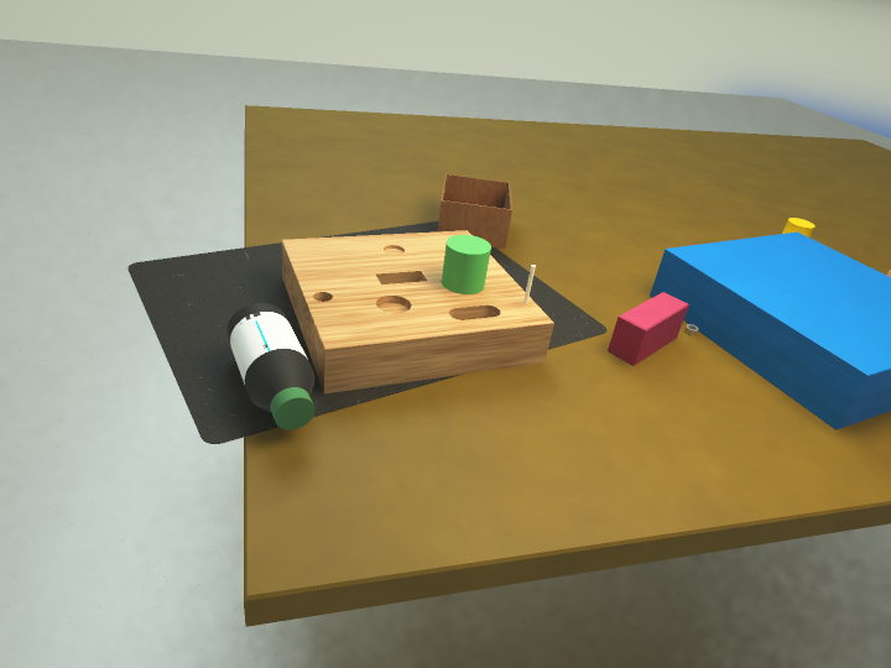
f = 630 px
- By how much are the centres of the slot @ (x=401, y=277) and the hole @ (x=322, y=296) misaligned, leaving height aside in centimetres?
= 8.6
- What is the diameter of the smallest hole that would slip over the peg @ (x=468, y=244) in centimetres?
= 4.3
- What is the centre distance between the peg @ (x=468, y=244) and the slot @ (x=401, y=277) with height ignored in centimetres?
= 6.1
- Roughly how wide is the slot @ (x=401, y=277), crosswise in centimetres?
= 2.2
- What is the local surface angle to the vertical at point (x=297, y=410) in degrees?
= 0
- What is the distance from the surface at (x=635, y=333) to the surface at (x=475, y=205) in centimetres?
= 28.1
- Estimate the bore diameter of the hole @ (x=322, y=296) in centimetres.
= 1.7
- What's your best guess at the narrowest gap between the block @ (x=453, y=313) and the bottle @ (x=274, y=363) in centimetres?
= 1.1
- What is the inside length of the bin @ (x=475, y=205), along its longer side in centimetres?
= 9.9
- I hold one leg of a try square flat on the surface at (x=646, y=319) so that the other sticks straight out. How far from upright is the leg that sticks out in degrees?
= 1
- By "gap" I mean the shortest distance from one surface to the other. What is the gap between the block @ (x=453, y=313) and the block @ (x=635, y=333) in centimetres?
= 7.5
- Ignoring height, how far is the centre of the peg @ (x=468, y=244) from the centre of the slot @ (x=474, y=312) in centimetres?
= 5.5
